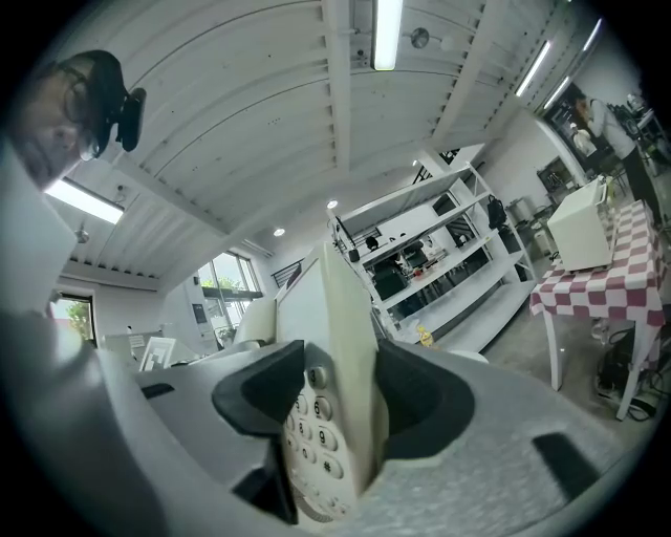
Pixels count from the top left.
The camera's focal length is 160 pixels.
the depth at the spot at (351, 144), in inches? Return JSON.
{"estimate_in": 73.1}

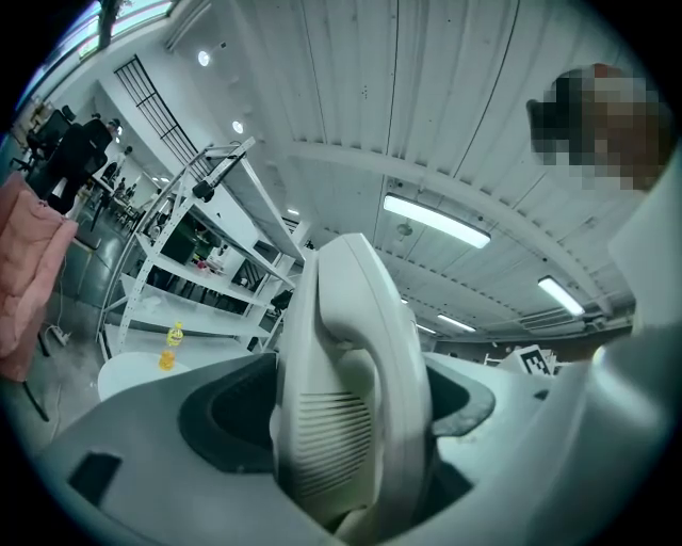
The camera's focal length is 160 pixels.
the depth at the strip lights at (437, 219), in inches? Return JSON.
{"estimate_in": 57.0}

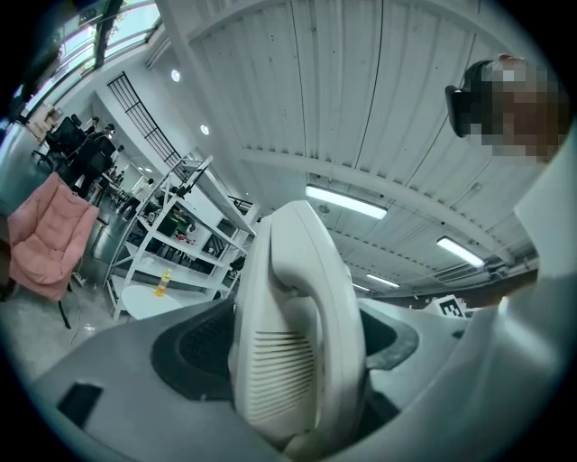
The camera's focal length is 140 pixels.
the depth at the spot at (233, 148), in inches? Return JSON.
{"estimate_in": 81.5}

